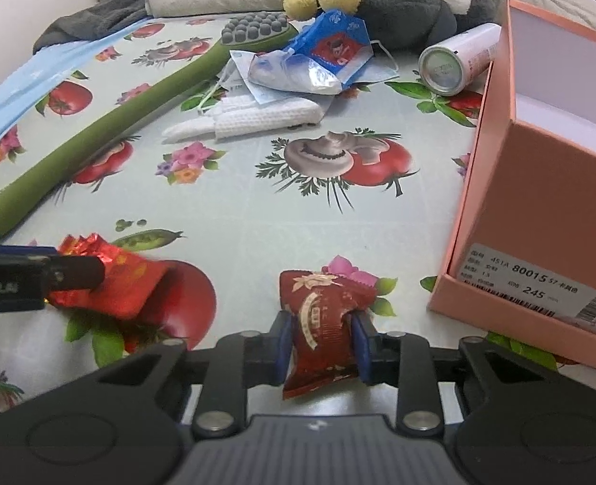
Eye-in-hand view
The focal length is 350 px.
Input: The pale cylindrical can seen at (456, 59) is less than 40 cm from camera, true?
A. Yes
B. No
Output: A
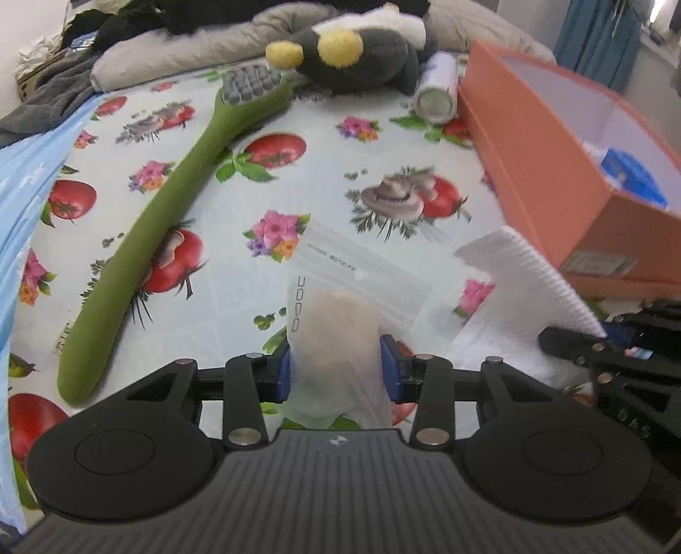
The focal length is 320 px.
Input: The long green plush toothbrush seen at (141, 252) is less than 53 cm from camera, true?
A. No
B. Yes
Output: B
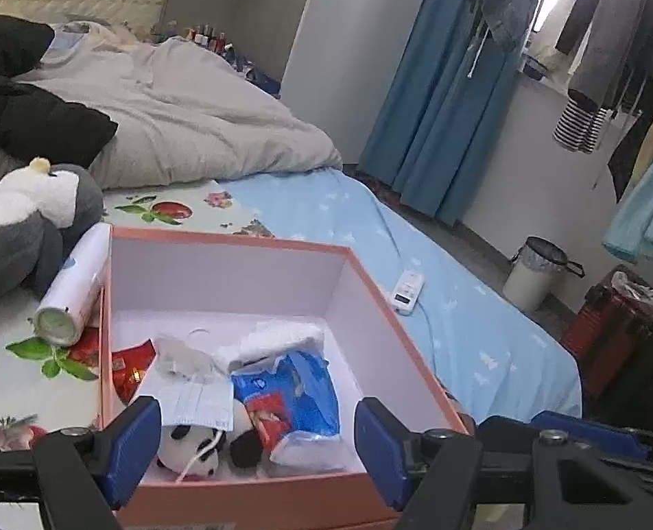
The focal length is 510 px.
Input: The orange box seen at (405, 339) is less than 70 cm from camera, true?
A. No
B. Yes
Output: B
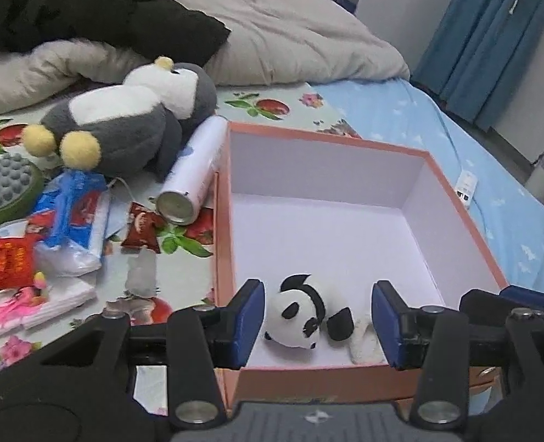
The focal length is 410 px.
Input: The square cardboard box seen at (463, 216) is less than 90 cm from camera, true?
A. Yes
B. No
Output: A
